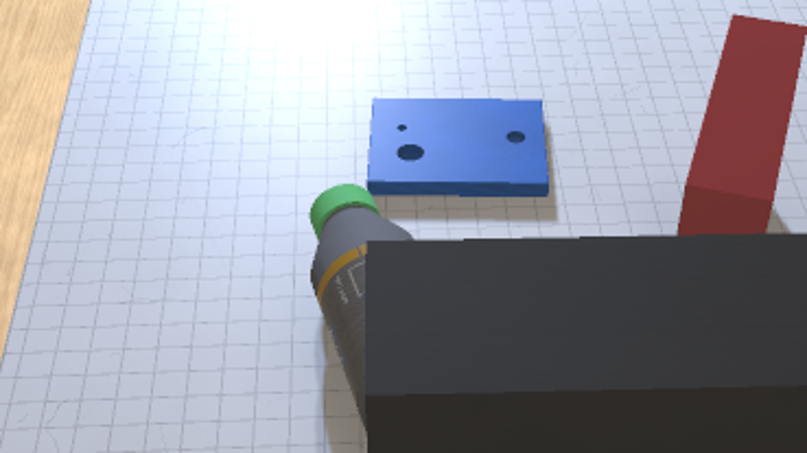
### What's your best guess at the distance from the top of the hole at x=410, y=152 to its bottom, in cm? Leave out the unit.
0.5

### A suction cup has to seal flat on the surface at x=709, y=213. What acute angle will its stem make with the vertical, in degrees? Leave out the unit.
90

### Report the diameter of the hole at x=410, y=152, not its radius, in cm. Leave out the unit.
1.4

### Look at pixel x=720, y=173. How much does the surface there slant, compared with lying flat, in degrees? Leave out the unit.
0

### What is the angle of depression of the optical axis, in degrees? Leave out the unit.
40

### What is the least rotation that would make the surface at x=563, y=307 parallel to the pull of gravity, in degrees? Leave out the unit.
90

